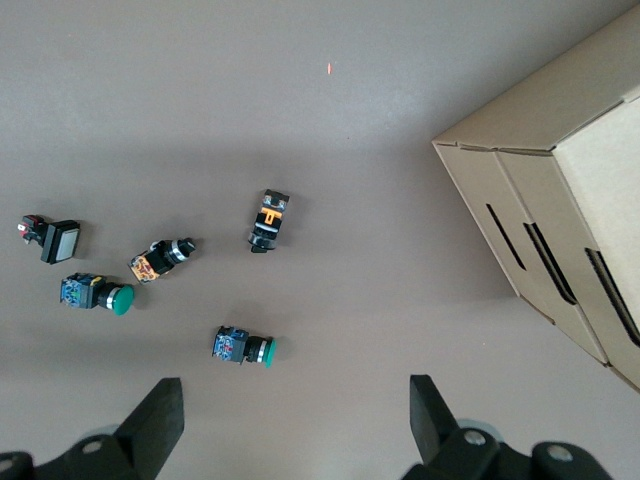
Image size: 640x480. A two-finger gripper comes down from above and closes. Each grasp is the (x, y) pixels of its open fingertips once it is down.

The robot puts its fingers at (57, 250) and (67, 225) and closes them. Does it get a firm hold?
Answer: No

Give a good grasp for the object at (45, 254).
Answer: [[23, 247], [84, 223]]

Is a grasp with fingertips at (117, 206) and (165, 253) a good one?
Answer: No

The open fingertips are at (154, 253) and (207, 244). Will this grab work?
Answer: No

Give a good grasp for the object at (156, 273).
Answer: [[150, 234], [179, 272]]

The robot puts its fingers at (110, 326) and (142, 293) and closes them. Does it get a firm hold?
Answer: No

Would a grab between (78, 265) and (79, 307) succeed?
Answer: Yes

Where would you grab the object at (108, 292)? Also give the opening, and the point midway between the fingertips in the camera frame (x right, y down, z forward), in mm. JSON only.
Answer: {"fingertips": [[101, 309], [103, 268]], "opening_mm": 58, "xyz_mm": [-285, 62, 498]}

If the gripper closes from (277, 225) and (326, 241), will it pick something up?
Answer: No

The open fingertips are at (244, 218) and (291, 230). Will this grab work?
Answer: Yes

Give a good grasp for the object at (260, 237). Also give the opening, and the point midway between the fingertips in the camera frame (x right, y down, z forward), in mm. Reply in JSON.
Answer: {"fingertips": [[249, 216], [289, 227]], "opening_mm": 50, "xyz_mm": [-65, -24, 476]}

